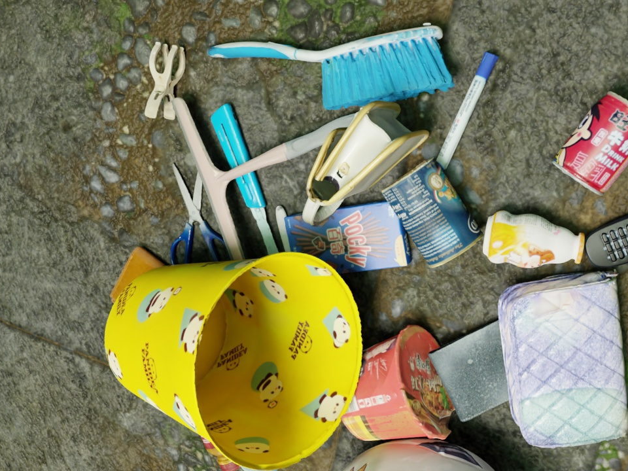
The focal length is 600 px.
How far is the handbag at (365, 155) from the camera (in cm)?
68.6
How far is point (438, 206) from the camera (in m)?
0.672
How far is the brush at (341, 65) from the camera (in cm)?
73.1
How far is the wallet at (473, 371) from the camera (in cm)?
74.3
